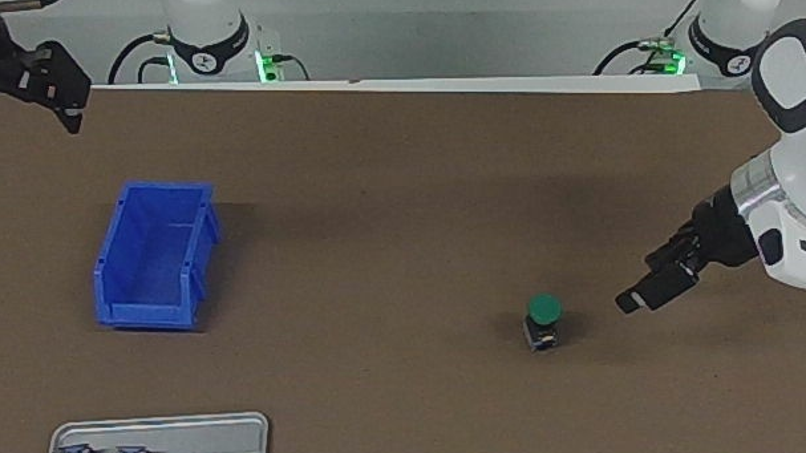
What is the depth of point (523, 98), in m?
1.241
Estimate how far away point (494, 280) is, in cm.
104.7
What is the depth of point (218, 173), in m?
1.141
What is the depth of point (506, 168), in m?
1.160
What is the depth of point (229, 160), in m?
1.159
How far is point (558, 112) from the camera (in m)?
1.224
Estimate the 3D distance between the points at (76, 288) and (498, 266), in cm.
53.2
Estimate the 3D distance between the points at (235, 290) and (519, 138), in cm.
45.5
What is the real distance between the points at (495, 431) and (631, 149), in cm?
48.0
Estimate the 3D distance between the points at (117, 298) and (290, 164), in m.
0.303
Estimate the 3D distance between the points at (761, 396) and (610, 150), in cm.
41.0
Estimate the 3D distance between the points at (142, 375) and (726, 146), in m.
0.840
